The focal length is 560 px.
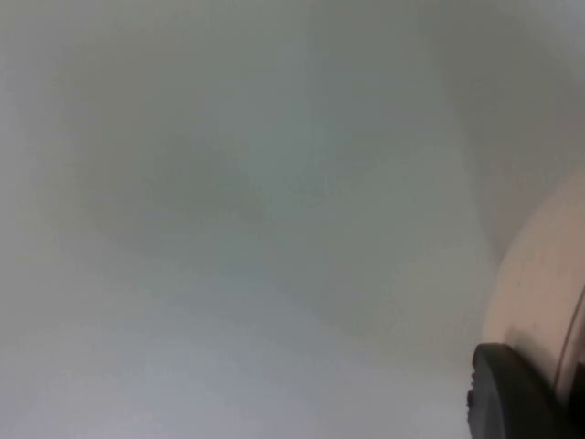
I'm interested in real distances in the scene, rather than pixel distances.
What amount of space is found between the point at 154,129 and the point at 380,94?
0.086 meters

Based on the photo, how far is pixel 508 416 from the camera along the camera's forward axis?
0.290 ft

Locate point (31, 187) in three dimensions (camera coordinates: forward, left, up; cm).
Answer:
(21.2, 9.9, 1.6)

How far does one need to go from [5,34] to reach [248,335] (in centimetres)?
14.3

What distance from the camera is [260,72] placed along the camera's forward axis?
0.210m

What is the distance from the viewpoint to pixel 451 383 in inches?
8.82

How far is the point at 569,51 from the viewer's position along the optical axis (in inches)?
8.36

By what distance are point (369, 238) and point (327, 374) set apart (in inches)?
2.23

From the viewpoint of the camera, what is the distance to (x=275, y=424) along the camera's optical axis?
22.4 cm

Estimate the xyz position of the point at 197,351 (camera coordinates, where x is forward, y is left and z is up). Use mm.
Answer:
(220, 38, -48)

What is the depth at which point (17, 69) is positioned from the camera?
208 millimetres

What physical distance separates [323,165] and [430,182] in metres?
0.042

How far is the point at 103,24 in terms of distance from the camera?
0.678 feet

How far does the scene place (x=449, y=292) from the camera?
218 mm

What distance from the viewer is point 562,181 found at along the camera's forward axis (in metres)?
0.217

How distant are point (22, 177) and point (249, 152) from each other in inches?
3.36

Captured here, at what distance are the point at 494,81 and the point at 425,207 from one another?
0.053 metres

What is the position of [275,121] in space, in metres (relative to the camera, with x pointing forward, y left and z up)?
(0.212, 0.008, 0.041)
